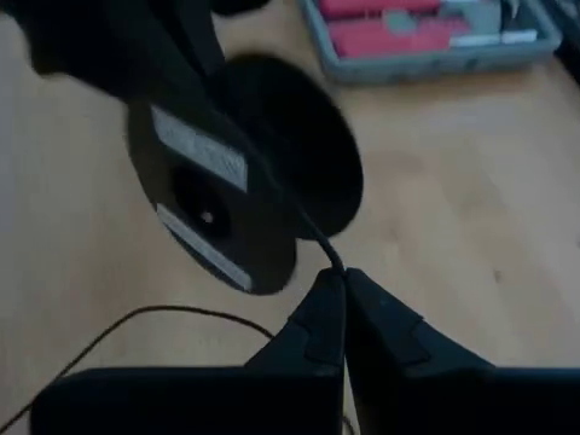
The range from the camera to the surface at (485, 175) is 11 inches.
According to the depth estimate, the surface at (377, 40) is 11 inches from the camera.
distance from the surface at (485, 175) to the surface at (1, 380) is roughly 12 inches
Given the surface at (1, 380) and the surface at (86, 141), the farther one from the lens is the surface at (86, 141).
